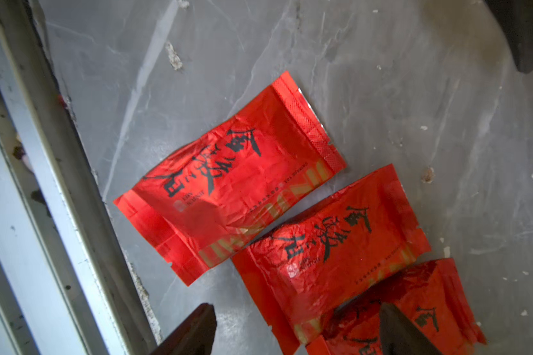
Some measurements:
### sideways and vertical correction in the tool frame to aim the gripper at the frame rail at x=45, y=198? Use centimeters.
13.4 cm to the left; 3.3 cm up

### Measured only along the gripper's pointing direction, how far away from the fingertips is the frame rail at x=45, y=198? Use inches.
approx. 1.5 in

